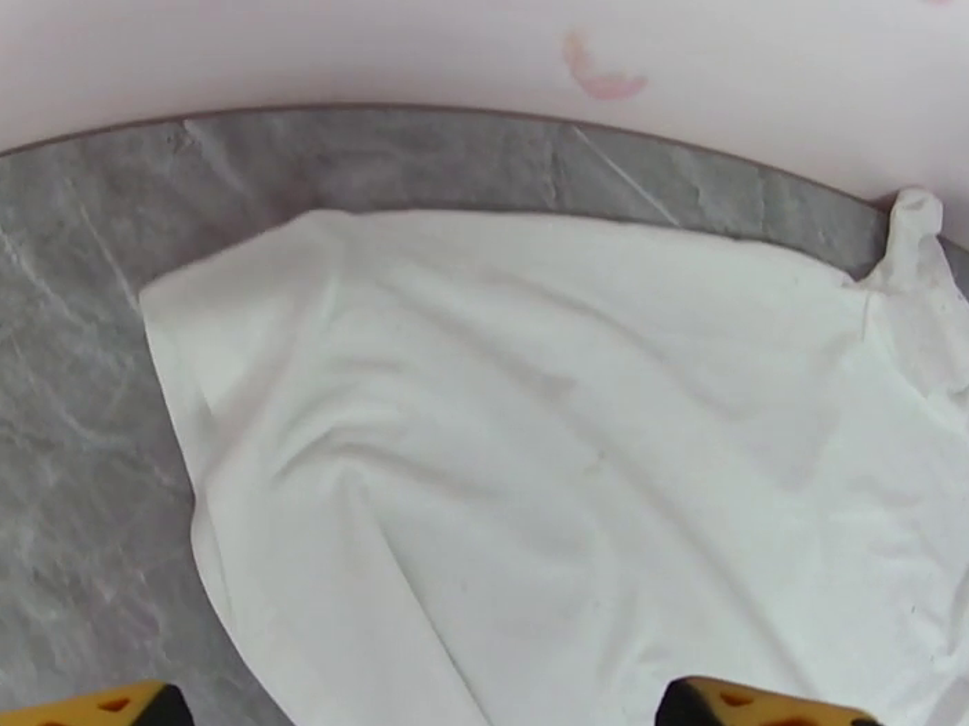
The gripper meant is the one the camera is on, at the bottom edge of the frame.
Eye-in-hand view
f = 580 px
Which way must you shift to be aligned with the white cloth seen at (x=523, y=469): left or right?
right
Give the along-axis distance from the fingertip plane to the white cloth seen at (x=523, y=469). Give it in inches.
6
